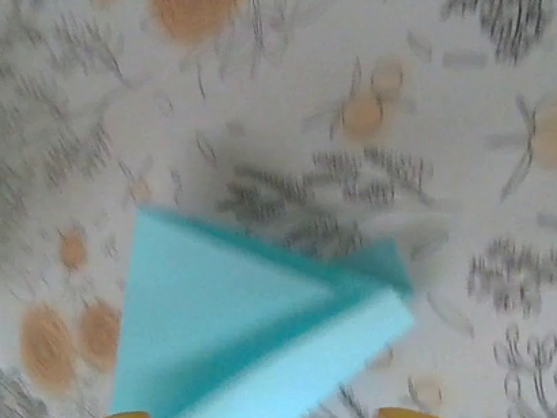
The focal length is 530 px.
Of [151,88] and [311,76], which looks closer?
[311,76]

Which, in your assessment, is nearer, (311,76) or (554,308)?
(554,308)

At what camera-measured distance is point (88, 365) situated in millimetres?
217

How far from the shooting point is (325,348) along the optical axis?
13.0 centimetres

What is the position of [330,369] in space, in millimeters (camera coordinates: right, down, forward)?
(13, 41, 133)

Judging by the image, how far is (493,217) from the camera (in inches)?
5.08

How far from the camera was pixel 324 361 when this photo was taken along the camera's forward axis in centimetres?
13.1

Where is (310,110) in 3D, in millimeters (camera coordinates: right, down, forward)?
(9, -28, 154)

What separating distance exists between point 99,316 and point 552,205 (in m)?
0.168

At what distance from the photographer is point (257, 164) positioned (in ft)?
0.543

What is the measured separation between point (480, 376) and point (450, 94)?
71 millimetres

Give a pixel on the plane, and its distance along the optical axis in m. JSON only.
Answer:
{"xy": [242, 331], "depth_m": 0.141}

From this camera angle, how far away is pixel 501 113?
127 millimetres

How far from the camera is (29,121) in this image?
23.0cm

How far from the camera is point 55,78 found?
0.713ft

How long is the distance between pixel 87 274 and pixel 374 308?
13.1cm

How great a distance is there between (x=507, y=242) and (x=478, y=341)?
2.6 centimetres

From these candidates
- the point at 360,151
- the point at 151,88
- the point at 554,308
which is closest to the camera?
the point at 554,308
